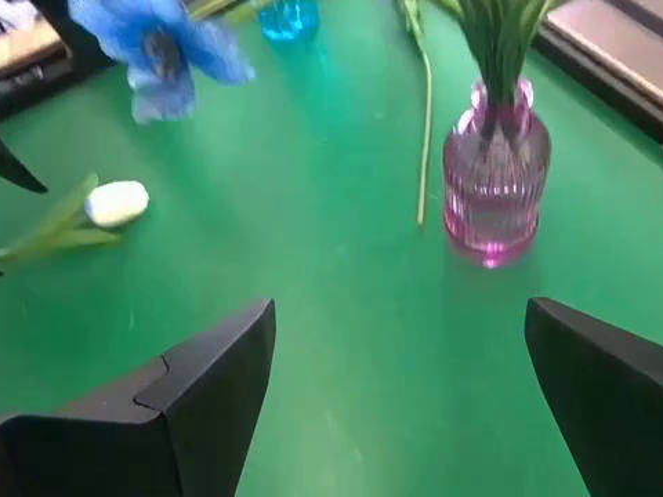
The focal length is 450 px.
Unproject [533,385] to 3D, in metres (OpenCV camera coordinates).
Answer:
(0.123, 0.084, 0.263)

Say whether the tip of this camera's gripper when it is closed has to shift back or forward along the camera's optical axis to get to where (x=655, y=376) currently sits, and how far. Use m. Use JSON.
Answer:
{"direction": "back", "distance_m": 0.045}

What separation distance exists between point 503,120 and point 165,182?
1.047 ft

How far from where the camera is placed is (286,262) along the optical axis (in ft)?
1.150

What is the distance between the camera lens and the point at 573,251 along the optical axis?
29.7 cm

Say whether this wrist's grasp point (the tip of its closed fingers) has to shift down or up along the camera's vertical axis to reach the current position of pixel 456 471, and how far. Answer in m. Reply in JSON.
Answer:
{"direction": "down", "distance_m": 0.110}

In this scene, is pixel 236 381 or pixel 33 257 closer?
pixel 236 381

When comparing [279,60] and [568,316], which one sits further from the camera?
[279,60]

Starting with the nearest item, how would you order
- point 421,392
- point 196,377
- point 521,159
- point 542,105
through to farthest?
point 196,377 < point 521,159 < point 421,392 < point 542,105

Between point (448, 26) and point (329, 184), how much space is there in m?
0.216

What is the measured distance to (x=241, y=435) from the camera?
3.42 inches

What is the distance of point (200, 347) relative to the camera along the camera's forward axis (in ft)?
0.262

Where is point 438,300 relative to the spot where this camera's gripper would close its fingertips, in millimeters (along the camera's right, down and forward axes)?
(54, 18, 196)

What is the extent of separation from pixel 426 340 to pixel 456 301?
3.4cm

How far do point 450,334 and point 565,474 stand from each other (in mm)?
100

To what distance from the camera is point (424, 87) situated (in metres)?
0.407

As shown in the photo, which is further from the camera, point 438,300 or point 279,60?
point 279,60

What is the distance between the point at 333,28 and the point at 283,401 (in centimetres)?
38.8

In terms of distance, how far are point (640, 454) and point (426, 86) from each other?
1.279 feet

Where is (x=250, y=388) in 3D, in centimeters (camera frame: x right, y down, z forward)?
(-1.6, 2.8, 9.0)

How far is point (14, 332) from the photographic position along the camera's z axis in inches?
15.17

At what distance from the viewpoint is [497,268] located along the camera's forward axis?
30.5 cm

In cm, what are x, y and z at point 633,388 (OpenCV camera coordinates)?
(4.8, 2.2, 6.7)

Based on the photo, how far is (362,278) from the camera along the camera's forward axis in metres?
0.327

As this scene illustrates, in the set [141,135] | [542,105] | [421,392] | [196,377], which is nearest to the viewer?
[196,377]

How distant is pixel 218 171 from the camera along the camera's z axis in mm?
418

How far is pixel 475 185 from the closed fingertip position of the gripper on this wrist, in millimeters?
160
